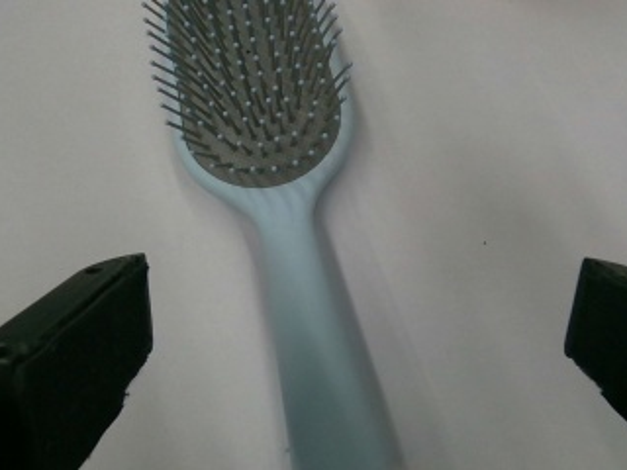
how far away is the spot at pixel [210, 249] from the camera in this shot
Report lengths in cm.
It's about 17 cm away.

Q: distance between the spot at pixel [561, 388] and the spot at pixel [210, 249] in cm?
About 14 cm, straight-line.

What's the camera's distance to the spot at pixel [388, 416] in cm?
I'd say 16 cm.

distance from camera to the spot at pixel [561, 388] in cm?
16 cm.

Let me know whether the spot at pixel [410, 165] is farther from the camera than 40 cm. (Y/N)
N

